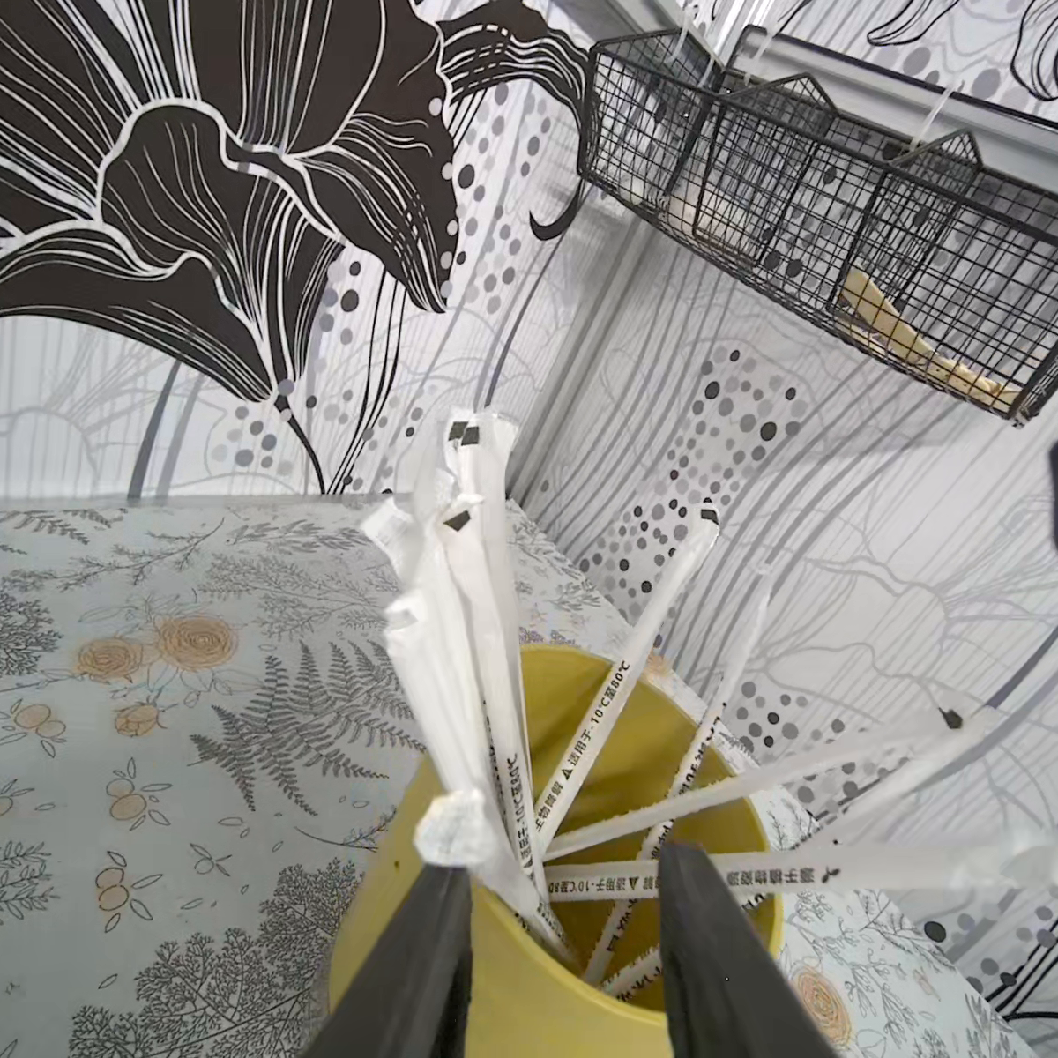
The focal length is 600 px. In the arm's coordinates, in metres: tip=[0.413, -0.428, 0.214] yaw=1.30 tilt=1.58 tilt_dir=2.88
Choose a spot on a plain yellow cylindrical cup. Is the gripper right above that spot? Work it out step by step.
Plain yellow cylindrical cup: pixel (539, 1011)
Going straight down, the gripper lands: below the image
Error right in the image: about 0.026 m
Error up in the image: about 0.012 m
Image right, in the arm's axes = (cos(yaw), sin(yaw)) = (cos(1.30), sin(1.30)) = (0.267, 0.964)
Image up, in the arm's axes = (-sin(yaw), cos(yaw)) = (-0.964, 0.267)
Move = error right * image right + error up * image up = 0.026 * (0.267, 0.964) + 0.012 * (-0.964, 0.267) = (-0.005, 0.028) m
New position = tip + move = (0.413, -0.428) + (-0.005, 0.028) = (0.408, -0.400) m
Distance to move = sqrt((-0.005)^2 + 0.028^2) = 0.028 m
Lined up (within 0.02 m)? 0.028 >= 0.02, so no
